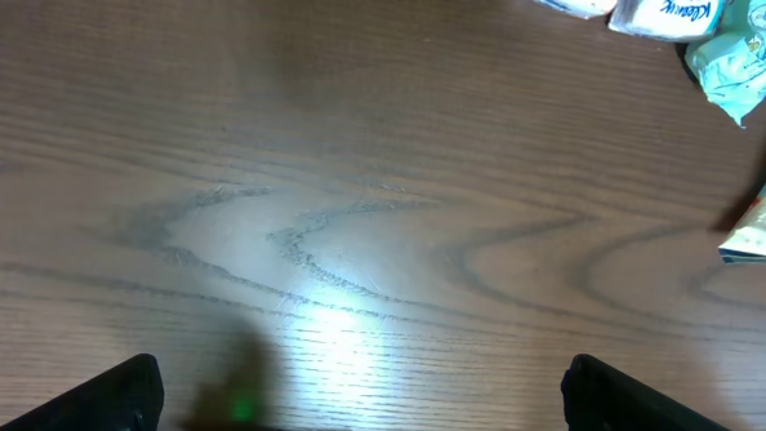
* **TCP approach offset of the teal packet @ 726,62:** 19.6 centimetres
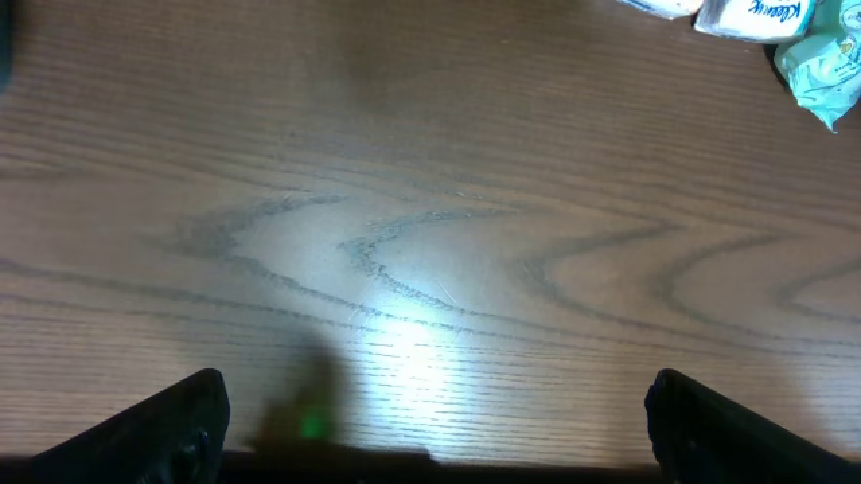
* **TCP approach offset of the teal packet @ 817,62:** 19.5 centimetres
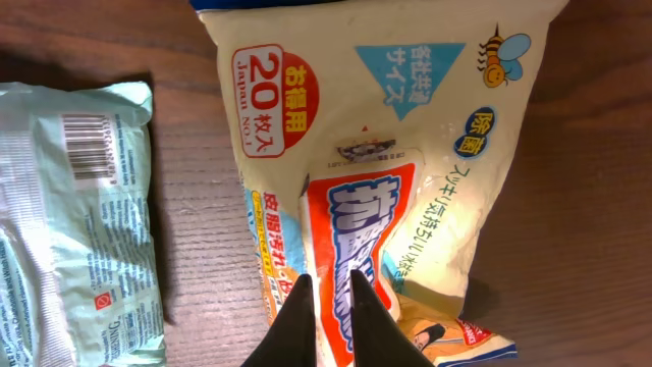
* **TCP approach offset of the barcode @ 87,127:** 4.3 centimetres
